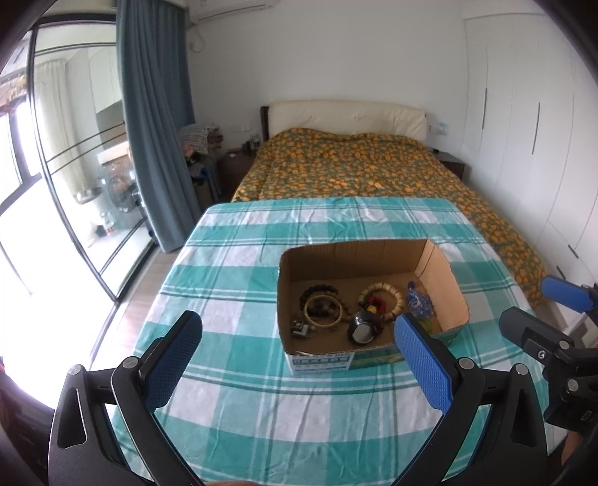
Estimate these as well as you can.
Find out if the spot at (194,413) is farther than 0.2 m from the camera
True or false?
True.
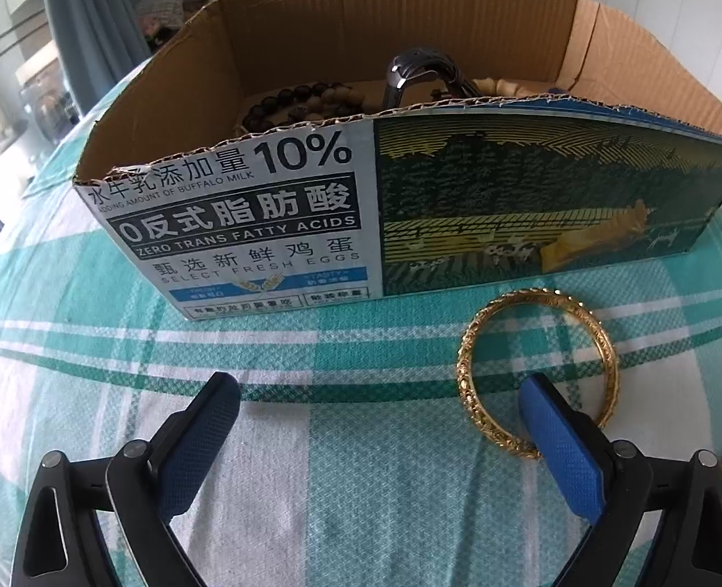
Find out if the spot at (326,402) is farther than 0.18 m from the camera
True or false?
False.
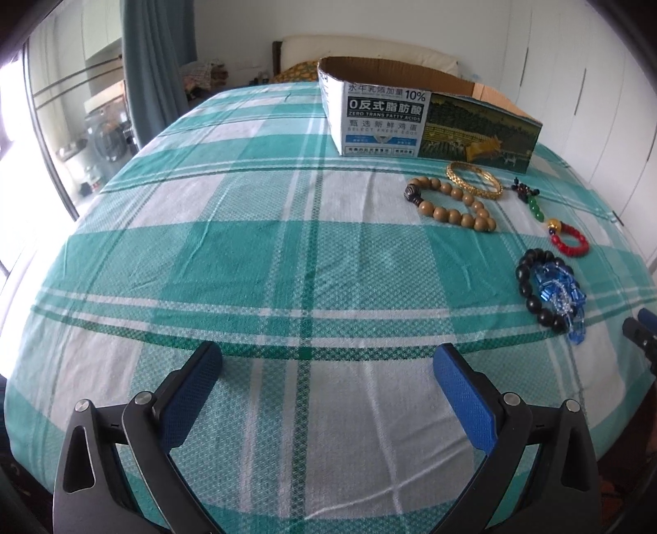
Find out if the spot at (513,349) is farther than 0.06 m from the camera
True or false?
True.
